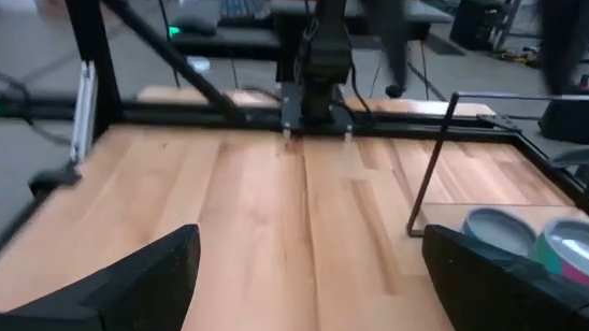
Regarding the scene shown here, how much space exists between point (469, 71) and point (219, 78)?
3157mm

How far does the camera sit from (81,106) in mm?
521

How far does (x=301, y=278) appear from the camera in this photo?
35.8 centimetres

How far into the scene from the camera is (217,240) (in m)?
0.395

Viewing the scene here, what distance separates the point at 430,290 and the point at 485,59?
4.073 metres

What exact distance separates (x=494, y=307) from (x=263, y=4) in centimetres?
109.4

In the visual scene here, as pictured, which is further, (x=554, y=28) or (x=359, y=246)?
(x=359, y=246)

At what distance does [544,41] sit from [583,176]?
1.536 ft

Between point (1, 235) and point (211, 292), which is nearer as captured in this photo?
point (211, 292)

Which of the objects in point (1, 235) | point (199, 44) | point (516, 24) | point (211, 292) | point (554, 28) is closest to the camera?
point (554, 28)

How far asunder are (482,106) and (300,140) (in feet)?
1.400

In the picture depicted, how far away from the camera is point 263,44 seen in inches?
34.73

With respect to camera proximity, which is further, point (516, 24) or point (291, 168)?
point (516, 24)

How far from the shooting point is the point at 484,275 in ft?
0.281

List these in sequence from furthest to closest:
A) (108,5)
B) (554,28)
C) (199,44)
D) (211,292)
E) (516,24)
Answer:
(516,24) → (199,44) → (108,5) → (211,292) → (554,28)

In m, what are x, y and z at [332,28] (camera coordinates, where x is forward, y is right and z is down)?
(0.525, 0.056, -0.204)

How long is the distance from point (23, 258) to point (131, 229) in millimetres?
107

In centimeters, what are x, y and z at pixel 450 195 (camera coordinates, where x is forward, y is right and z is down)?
(50.3, 22.4, 4.3)

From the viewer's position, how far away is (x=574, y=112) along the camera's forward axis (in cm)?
229.4

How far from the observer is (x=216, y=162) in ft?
1.733

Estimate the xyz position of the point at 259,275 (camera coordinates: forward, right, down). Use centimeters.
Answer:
(35.8, -3.6, 11.5)

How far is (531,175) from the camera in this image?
1.847 feet

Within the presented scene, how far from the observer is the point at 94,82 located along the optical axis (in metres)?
0.525
